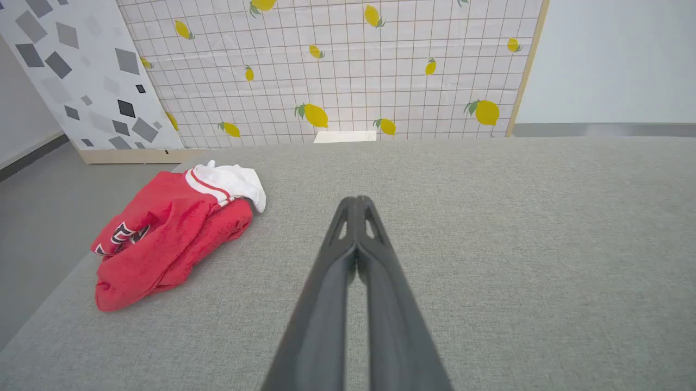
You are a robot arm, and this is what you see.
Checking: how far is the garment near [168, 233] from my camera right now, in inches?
9.0 in.
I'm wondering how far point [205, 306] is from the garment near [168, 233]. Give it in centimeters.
7.3 cm.
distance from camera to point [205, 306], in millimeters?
231 mm.
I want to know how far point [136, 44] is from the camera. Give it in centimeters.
85.8 cm.
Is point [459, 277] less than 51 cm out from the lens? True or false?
True.
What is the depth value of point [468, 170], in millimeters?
357 mm.
